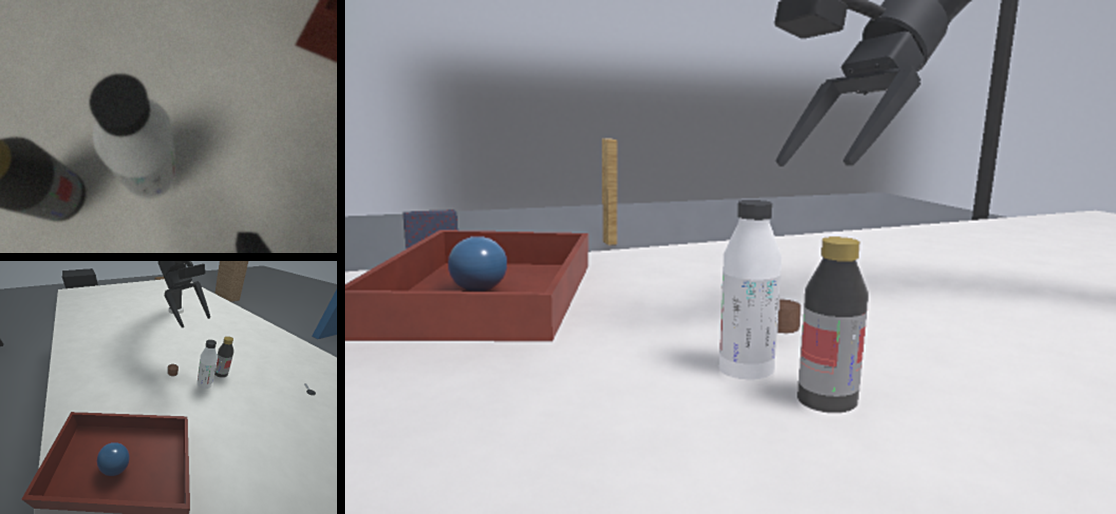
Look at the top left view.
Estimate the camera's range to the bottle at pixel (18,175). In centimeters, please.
Approximately 20 centimeters.
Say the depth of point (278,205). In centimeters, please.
Approximately 30 centimeters.
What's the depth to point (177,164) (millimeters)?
Approximately 314 millimeters.
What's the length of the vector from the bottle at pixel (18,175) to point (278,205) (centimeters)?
Approximately 22 centimeters.
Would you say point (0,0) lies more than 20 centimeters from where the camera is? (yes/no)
Yes.
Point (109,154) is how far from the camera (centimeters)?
Approximately 20 centimeters.
